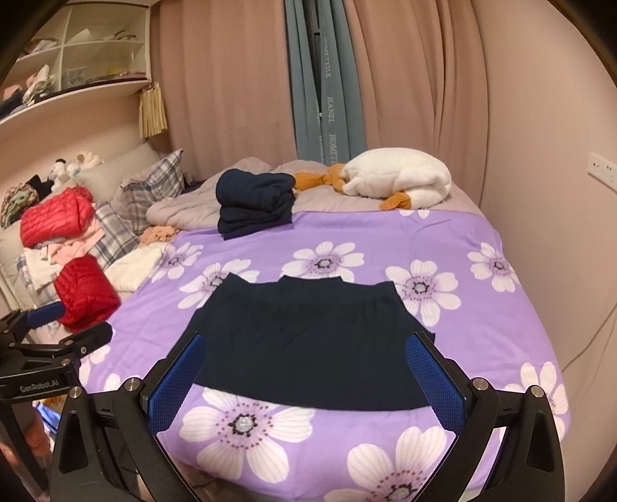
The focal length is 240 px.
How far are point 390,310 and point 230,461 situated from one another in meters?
0.45

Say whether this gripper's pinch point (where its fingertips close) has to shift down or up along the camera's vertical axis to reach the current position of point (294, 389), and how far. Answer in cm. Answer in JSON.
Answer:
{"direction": "down", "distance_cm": 19.6}

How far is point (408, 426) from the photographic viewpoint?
30.8cm

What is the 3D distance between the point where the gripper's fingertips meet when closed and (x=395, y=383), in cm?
33.8

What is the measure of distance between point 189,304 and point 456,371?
69.0cm

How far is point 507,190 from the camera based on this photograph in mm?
978

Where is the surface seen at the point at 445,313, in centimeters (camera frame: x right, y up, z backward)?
(33.6, -12.3, -50.4)

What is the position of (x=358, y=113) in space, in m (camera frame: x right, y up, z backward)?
(0.305, 0.920, -1.224)

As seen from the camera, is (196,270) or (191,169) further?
(191,169)

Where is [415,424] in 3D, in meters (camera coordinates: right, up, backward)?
(0.183, -0.275, -0.309)

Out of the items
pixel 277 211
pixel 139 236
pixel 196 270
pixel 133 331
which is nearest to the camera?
pixel 133 331

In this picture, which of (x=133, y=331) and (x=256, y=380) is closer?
(x=256, y=380)

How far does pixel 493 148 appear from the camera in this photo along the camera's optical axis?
3.455 ft

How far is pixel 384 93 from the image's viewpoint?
1.10 m

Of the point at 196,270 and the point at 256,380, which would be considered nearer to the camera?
the point at 256,380

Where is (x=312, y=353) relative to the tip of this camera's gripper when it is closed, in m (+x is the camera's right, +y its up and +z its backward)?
(0.006, -0.146, -0.328)

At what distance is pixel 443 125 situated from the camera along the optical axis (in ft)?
3.72

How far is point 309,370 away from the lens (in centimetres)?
42.5

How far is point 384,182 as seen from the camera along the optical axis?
0.89 m

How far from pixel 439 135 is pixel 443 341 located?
1.34 meters

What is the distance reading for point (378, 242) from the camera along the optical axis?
2.602 ft

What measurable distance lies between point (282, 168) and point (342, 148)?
0.42 meters

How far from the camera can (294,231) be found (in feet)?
2.94

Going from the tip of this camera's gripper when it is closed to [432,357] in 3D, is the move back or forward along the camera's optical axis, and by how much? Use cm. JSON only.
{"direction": "back", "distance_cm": 4.5}

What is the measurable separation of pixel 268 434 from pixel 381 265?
55.1 cm

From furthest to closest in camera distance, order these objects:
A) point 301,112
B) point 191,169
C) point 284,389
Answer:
point 191,169
point 301,112
point 284,389

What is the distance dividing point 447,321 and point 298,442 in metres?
0.42
